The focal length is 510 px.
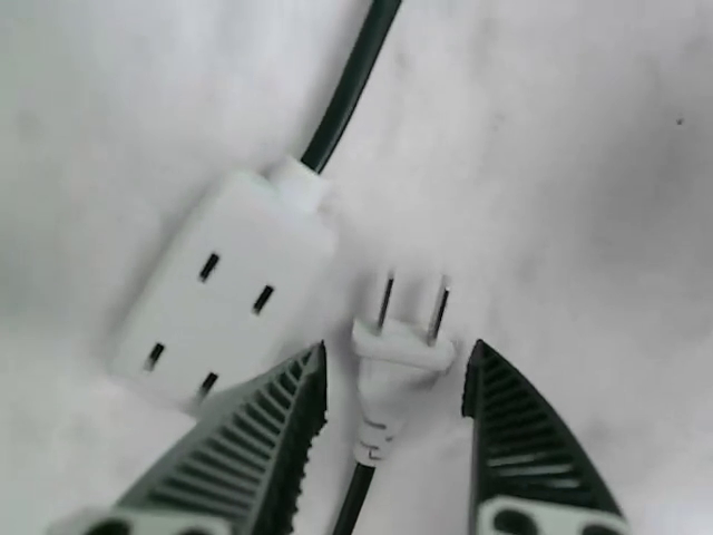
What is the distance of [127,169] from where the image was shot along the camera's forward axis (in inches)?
4.34

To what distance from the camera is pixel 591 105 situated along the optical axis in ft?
0.35

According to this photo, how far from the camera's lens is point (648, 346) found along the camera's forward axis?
131 millimetres

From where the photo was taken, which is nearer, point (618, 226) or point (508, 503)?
point (508, 503)

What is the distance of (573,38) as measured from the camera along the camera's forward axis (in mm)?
104

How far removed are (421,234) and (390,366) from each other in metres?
0.03

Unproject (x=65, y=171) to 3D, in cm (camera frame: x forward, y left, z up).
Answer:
(11.0, 6.1, 2.0)

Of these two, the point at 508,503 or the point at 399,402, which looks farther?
the point at 399,402

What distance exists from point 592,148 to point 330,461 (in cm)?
10.2

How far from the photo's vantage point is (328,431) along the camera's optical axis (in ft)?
0.45

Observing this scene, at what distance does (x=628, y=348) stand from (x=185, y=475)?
0.11 metres

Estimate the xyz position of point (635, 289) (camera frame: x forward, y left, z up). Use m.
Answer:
(0.124, -0.071, -0.007)

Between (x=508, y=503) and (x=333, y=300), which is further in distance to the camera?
(x=333, y=300)

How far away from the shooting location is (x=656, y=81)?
4.14 inches

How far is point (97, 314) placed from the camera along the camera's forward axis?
0.407ft

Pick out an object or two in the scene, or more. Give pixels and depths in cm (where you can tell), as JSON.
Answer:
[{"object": "white table", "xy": [579, 167], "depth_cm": 11.2}, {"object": "loose plug", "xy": [392, 373], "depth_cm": 12.6}, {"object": "dark cord", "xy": [347, 106]}]

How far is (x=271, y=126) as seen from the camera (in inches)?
4.25

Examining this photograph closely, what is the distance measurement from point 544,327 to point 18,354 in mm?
132
